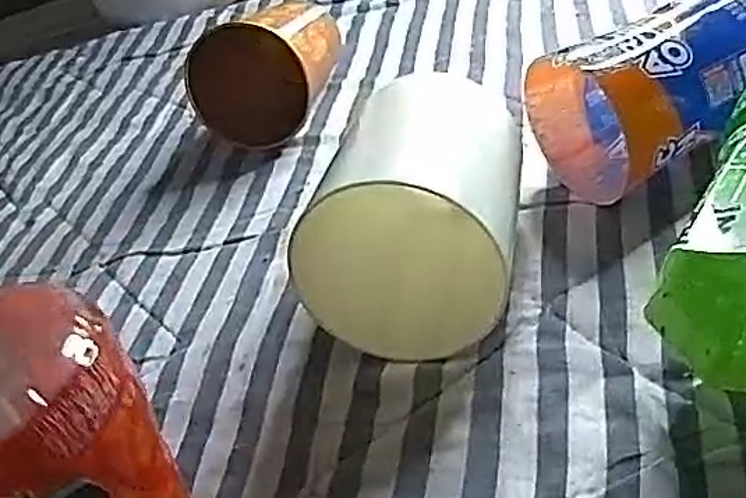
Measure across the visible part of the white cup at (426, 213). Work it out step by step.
True size ≈ 11.3 cm
Edge pixels: (359, 348), (489, 90)
Size in the image = √((489 - 359)² + (348 - 90)²) = 289 px
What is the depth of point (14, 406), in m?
0.186
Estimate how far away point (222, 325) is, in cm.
35.5
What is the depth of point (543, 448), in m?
0.266
